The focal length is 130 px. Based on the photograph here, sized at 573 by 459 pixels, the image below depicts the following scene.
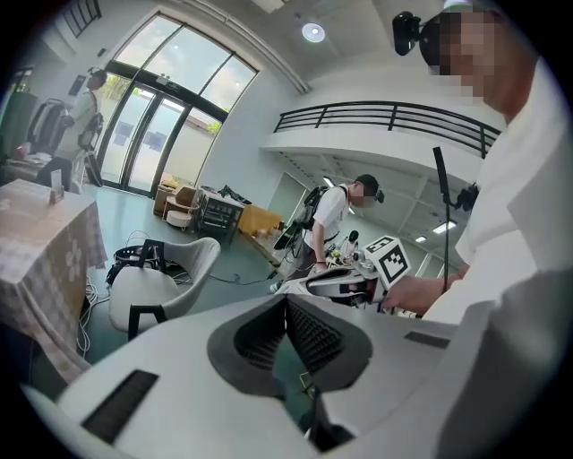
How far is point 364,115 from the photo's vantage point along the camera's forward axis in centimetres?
186.9

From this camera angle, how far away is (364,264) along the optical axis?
0.743ft

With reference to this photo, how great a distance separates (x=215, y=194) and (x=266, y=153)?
2.316 m

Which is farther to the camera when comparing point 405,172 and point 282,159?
point 282,159

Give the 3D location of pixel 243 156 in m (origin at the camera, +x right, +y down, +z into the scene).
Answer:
(-1.160, -2.064, 3.451)

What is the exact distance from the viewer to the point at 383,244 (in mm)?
216

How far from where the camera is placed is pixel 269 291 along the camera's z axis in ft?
5.786

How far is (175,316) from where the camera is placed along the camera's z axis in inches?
15.15

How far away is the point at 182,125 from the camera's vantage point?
2.307 m

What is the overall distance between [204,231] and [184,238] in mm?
611

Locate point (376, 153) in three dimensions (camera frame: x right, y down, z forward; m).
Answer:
(1.323, -1.105, 1.597)

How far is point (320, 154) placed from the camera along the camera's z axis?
8.424ft

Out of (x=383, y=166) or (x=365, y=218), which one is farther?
(x=365, y=218)

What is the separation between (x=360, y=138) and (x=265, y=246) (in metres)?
3.488

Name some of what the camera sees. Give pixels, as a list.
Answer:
- table (45, 234)
- chair (158, 278)

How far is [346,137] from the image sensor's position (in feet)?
6.297

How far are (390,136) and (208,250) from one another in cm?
254.8

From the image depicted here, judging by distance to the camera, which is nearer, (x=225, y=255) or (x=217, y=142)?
(x=225, y=255)
